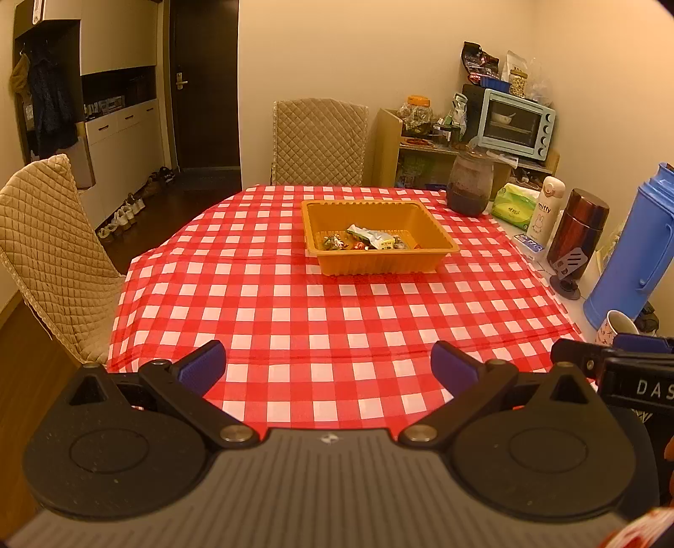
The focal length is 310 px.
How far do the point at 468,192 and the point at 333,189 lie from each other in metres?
0.381

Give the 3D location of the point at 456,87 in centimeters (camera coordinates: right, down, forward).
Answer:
(69.9, -97.2, 141.0)

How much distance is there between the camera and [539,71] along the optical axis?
1112 millimetres

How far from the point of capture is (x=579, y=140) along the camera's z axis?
3.436 ft

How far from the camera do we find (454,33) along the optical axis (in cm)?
123.8

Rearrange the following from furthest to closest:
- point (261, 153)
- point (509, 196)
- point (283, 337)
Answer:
point (261, 153) > point (509, 196) > point (283, 337)

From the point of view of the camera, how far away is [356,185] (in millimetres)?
1478

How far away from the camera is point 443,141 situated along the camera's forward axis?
4.256ft

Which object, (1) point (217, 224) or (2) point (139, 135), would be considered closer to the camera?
(1) point (217, 224)

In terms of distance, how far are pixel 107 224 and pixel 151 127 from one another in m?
1.121

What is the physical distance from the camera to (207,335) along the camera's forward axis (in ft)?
1.408

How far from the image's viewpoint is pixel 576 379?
0.069 meters

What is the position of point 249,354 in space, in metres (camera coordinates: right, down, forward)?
(-0.108, 0.122, 0.410)

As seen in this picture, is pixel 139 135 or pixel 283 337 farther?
pixel 139 135

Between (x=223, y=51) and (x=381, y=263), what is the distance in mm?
3085

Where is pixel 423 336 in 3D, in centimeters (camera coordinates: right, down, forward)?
(14.4, 10.7, 45.2)

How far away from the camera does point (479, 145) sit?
1.311 metres

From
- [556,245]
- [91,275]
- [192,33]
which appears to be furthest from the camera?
[192,33]

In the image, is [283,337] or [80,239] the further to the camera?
[80,239]

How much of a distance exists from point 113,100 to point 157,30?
0.931m

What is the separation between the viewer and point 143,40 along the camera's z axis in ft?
6.466

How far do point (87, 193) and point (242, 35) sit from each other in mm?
1567

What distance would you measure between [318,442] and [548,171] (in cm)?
178.0
